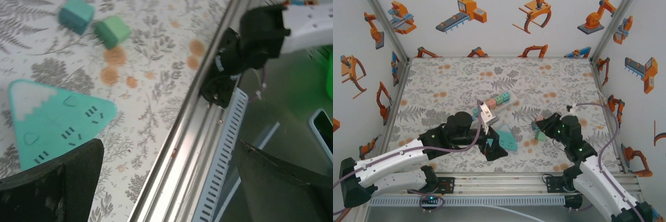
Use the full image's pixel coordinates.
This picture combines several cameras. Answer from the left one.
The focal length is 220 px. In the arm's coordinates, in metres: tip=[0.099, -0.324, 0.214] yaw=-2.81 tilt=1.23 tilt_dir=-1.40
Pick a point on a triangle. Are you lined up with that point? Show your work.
Triangle: pixel (53, 122)
Going straight down, the gripper lands at: (113, 167)
Offset right in the picture ~ -0.088 m
Offset up in the picture ~ 0.048 m
Picture right, in the arm's axes = (cos(yaw), sin(yaw)) = (cos(-2.81), sin(-2.81)) = (-0.946, -0.326)
Picture up, in the arm's axes = (-sin(yaw), cos(yaw)) = (0.326, -0.946)
Move = offset right * picture right + offset up * picture up = -0.088 * (-0.946, -0.326) + 0.048 * (0.326, -0.946) = (0.099, -0.017) m
Goal = tip + move = (0.099, -0.324) + (0.099, -0.017) = (0.198, -0.341) m
Distance to move = sqrt(0.099**2 + (-0.017)**2) = 0.100 m
Lined up (within 0.02 m)? 0.100 >= 0.02, so no
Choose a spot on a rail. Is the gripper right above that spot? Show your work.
Rail: pixel (179, 144)
Going straight down, the gripper lands at: (113, 167)
Offset right in the picture ~ 0.114 m
Offset up in the picture ~ 0.045 m
Picture right, in the arm's axes = (cos(yaw), sin(yaw)) = (cos(-2.81), sin(-2.81)) = (-0.946, -0.326)
Picture up, in the arm's axes = (-sin(yaw), cos(yaw)) = (0.326, -0.946)
Move = offset right * picture right + offset up * picture up = 0.114 * (-0.946, -0.326) + 0.045 * (0.326, -0.946) = (-0.093, -0.080) m
Goal = tip + move = (0.099, -0.324) + (-0.093, -0.080) = (0.006, -0.404) m
Distance to move = sqrt((-0.093)**2 + (-0.080)**2) = 0.123 m
Lined up (within 0.02 m)? 0.123 >= 0.02, so no
